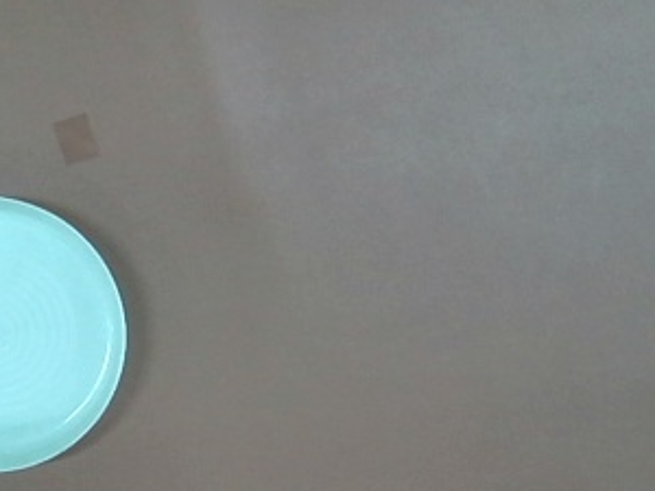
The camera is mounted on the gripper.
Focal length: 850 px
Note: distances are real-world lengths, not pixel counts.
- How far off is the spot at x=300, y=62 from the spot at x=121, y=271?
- 18.5 cm
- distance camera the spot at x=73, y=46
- 56.2 cm
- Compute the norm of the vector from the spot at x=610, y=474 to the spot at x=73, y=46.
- 47.1 cm
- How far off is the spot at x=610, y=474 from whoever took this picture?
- 59.9 cm
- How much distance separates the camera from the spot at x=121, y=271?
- 56.4 cm
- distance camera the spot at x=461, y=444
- 58.8 cm
